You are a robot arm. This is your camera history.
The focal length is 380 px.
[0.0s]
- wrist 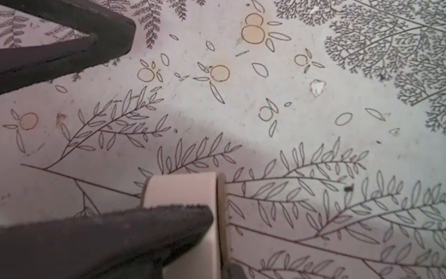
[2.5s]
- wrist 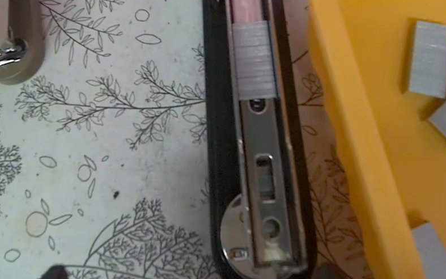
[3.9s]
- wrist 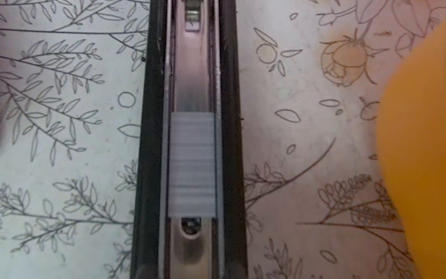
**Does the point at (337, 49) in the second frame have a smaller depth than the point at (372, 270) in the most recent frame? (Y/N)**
Y

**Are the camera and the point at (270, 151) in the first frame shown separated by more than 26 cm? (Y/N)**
N

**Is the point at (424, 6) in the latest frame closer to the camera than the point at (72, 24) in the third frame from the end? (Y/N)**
N

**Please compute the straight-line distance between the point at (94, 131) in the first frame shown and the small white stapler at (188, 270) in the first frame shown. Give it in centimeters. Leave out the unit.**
8.0

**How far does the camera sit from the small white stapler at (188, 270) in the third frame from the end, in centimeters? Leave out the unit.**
10.6

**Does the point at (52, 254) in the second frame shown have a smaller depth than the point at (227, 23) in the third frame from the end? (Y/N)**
Y

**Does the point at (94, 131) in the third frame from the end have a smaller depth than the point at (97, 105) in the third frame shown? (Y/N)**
N

